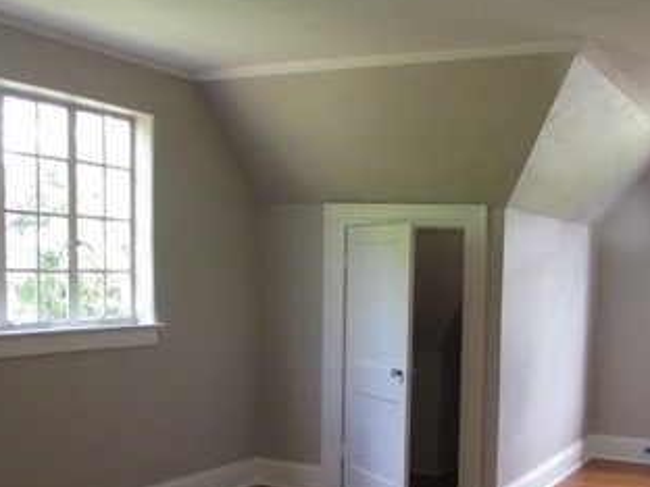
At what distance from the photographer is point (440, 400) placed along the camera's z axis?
616cm

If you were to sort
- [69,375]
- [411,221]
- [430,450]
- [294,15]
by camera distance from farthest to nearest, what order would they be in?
[430,450] > [411,221] > [69,375] > [294,15]

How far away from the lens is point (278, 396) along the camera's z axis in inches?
219

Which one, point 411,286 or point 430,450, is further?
point 430,450

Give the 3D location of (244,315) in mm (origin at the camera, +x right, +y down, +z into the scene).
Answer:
(-554, 505, 5496)

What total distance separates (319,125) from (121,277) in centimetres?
147

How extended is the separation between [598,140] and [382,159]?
138cm

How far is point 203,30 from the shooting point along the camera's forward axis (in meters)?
3.87

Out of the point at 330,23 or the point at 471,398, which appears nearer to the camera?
the point at 330,23

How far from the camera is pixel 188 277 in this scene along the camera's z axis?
16.3 ft

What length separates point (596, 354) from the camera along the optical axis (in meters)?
6.58

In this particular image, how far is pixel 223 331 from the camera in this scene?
529 centimetres

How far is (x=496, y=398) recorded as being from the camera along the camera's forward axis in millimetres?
4780

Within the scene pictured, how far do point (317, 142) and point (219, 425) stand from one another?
6.50 ft

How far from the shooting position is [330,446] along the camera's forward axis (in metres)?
5.32

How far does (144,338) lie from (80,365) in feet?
1.52

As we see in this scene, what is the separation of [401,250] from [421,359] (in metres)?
1.69

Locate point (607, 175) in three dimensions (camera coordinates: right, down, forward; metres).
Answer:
(2.03, -0.48, 5.64)

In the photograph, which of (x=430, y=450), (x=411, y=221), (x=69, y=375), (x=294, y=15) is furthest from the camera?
(x=430, y=450)

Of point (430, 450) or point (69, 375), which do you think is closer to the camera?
point (69, 375)

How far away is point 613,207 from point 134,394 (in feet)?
13.6

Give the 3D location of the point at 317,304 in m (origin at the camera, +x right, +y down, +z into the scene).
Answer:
(-0.05, 0.43, 5.43)

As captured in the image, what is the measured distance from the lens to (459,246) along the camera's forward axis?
5.56m
